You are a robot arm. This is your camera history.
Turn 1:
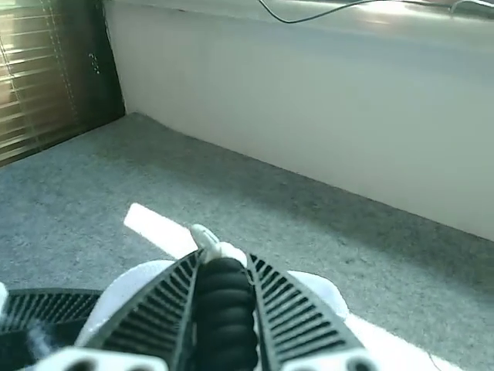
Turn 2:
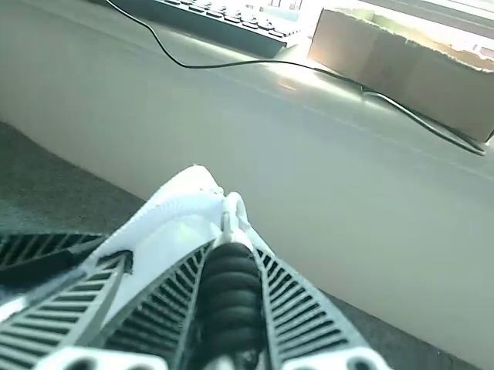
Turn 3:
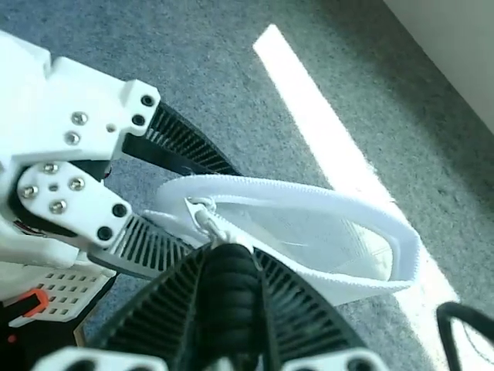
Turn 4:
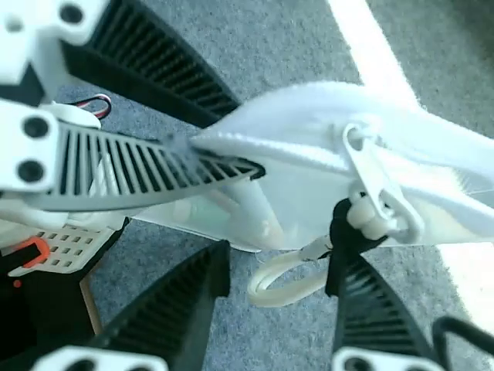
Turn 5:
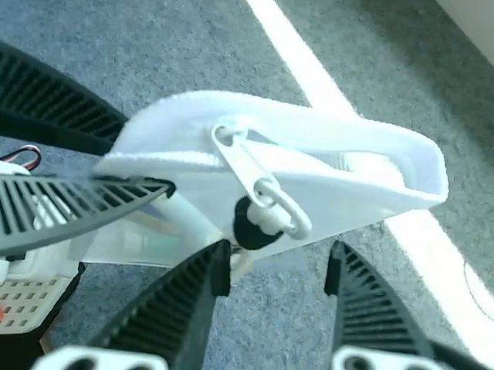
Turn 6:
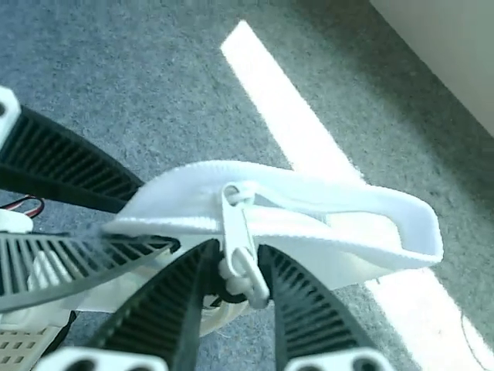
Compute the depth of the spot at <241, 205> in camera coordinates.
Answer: Its depth is about 13.9 cm.
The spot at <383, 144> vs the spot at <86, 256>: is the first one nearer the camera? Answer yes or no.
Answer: No
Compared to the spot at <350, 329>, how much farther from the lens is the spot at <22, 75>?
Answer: by 28.1 cm
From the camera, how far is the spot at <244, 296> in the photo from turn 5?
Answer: Maybe 30.0 cm.
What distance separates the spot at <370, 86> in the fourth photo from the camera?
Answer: 35.6 cm.
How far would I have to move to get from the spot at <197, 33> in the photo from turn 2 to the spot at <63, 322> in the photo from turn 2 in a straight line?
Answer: approx 36.1 cm
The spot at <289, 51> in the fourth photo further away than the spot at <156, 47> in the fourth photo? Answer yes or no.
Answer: Yes
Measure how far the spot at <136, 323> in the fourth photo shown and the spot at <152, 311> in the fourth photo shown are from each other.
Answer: Around 0.6 cm, point to point.
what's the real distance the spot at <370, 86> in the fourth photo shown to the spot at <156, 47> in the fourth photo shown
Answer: 29.5 cm
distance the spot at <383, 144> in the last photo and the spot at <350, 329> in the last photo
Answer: My estimate is 36.2 cm.
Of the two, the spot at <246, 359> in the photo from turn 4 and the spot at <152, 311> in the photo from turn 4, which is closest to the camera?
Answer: The spot at <152, 311> in the photo from turn 4 is nearer the lens.
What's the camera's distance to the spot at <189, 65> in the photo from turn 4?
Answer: Somewhere near 11.3 cm.
